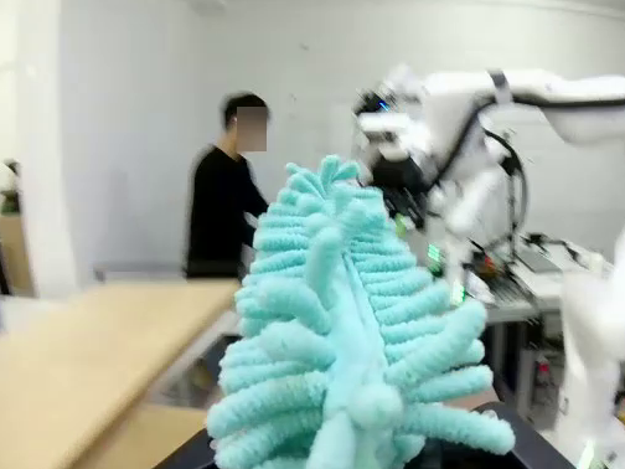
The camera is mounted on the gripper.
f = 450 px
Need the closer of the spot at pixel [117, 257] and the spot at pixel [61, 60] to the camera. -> The spot at pixel [61, 60] is closest.
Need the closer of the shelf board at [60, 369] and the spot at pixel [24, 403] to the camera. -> The spot at pixel [24, 403] is closest.
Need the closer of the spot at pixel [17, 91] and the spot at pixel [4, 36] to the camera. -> The spot at pixel [17, 91] is closest.
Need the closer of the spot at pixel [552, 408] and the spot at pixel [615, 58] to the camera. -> The spot at pixel [552, 408] is closest.
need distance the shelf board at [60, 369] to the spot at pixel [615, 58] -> Estimated: 415cm.
